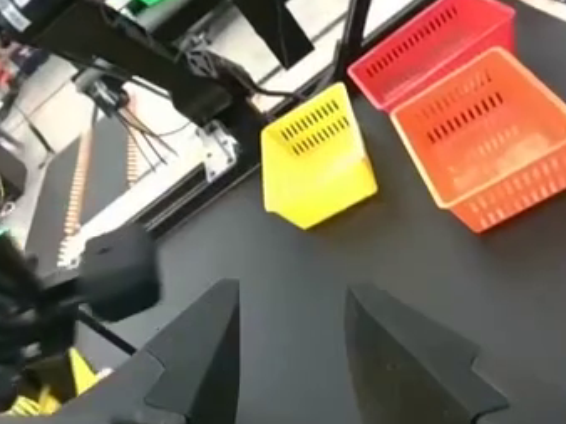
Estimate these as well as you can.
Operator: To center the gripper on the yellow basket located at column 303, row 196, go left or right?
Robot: right
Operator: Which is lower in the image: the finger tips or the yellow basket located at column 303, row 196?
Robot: the finger tips
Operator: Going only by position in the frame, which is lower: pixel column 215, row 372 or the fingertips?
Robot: pixel column 215, row 372
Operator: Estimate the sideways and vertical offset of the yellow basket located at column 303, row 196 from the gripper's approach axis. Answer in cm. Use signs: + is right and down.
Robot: 4.8, 12.0
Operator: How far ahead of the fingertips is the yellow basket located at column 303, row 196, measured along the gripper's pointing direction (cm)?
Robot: 41.8
